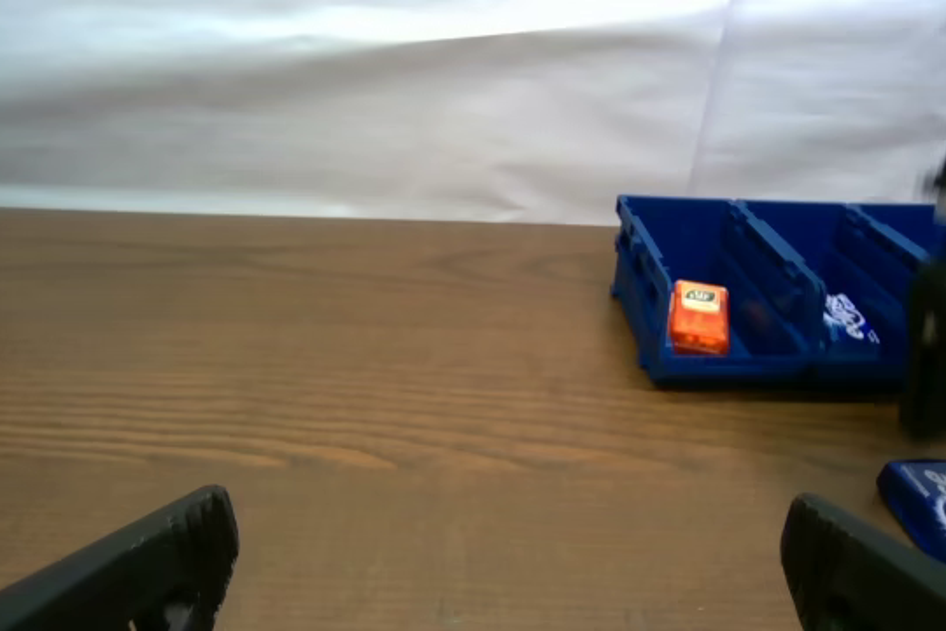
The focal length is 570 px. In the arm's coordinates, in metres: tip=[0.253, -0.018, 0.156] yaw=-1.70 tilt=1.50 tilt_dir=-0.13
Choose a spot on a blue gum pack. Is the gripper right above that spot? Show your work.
Blue gum pack: pixel (848, 316)
Where the gripper would land: below the image
Gap right in the image ≈ 0.245 m
Gap up in the image ≈ 0.308 m
Image right, in the arm's axes = (cos(yaw), sin(yaw)) = (cos(-1.70), sin(-1.70)) = (-0.129, -0.992)
Image up, in the arm's axes = (-sin(yaw), cos(yaw)) = (0.992, -0.129)
Move = gap right · image right + gap up · image up = 0.245 · (-0.129, -0.992) + 0.308 · (0.992, -0.129) = (0.274, -0.283) m
Target = tip + move = (0.253, -0.018) + (0.274, -0.283) = (0.527, -0.301) m
Distance to move = √(0.274² + (-0.283)²) = 0.394 m
Lined up (within 0.02 m)? 0.394 ≥ 0.02, so no
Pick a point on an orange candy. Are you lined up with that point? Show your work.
Orange candy: pixel (699, 316)
Where the gripper would land: below the image
Gap right in the image ≈ 0.126 m
Gap up in the image ≈ 0.277 m
Image right, in the arm's axes = (cos(yaw), sin(yaw)) = (cos(-1.70), sin(-1.70)) = (-0.129, -0.992)
Image up, in the arm's axes = (-sin(yaw), cos(yaw)) = (0.992, -0.129)
Move = gap right · image right + gap up · image up = 0.126 · (-0.129, -0.992) + 0.277 · (0.992, -0.129) = (0.259, -0.161) m
Target = tip + move = (0.253, -0.018) + (0.259, -0.161) = (0.512, -0.179) m
Distance to move = √(0.259² + (-0.161)²) = 0.305 m
Lined up (within 0.02 m)? 0.305 ≥ 0.02, so no
